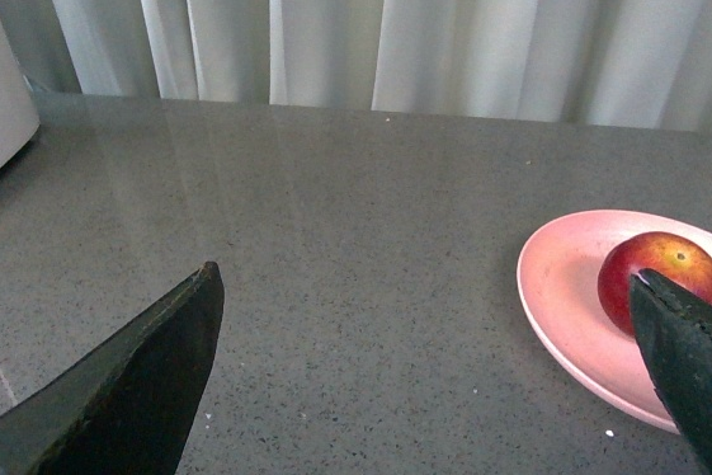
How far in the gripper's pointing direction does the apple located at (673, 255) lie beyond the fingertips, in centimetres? 20.8 centimetres ahead.
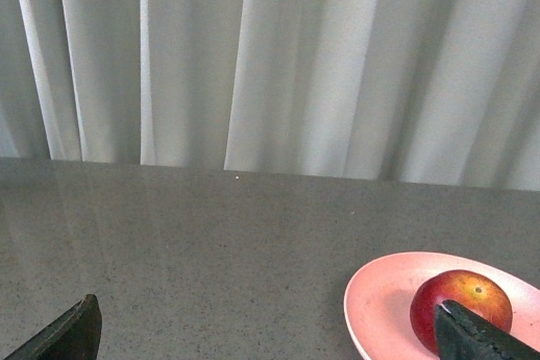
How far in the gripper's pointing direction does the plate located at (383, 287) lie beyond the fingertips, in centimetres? 29.0 centimetres ahead.
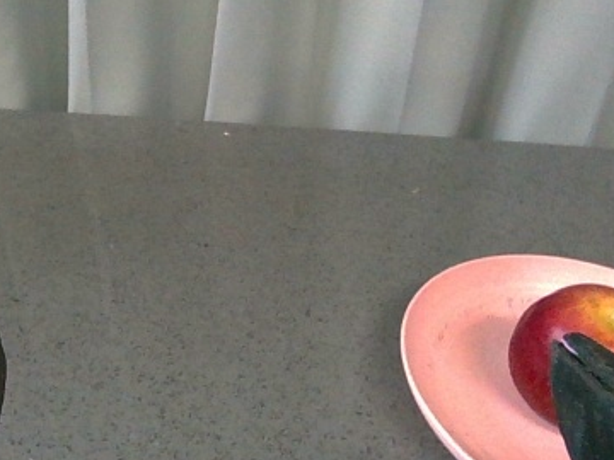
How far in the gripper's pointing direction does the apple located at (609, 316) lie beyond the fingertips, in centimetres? 20.8 centimetres ahead.
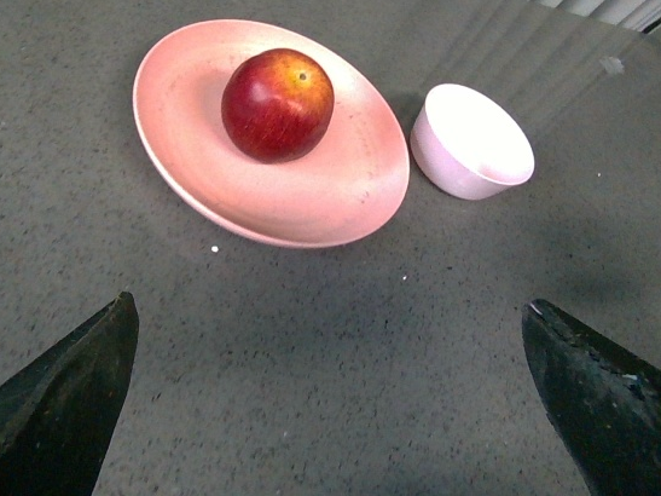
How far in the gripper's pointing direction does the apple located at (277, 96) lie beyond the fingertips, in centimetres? 23.7 centimetres ahead.
